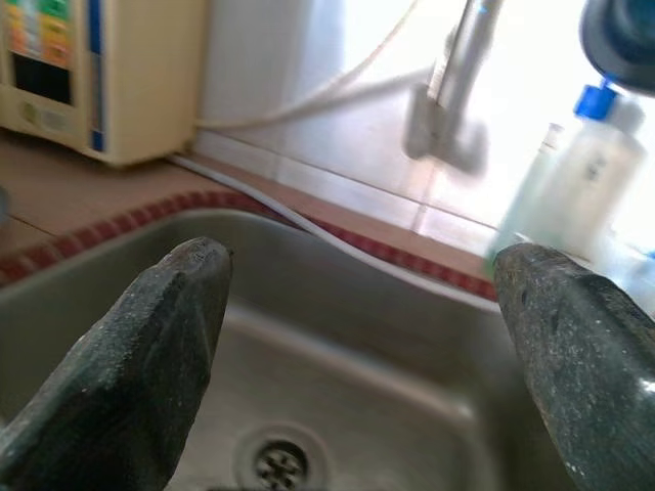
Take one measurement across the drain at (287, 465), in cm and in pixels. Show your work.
Physical size ≈ 4.9 cm
Endpoints: (254, 465), (307, 465)
Apparent size = 307 - 254 = 53 px
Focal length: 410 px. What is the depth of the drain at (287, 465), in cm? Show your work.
Depth = focal length · physical size / apparent size = 410 · 4.9 / 53 = 37.9 cm
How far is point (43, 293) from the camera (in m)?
0.291
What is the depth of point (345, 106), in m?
0.475
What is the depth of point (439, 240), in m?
0.494
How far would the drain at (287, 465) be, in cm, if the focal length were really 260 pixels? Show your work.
Depth = focal length · physical size / apparent size = 260 · 4.9 / 53 = 24.0 cm
